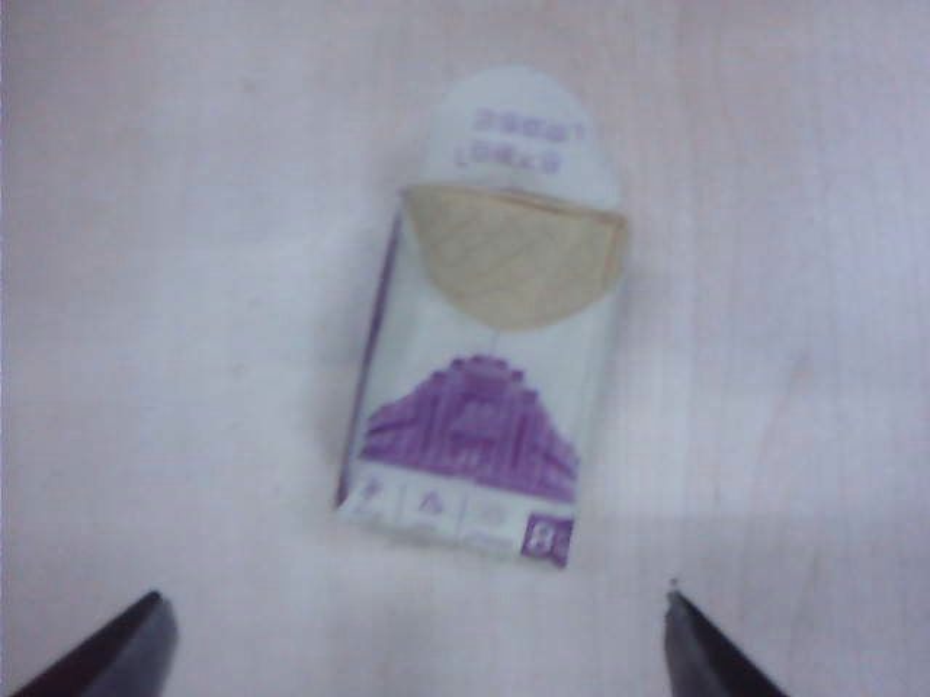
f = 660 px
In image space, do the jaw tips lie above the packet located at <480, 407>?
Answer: no
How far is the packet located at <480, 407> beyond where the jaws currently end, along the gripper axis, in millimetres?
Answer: 51 mm
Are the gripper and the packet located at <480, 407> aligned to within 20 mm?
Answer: yes
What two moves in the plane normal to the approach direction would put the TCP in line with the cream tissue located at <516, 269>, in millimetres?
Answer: 17 mm right; 27 mm up
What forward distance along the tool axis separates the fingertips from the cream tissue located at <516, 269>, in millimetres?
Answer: 66 mm
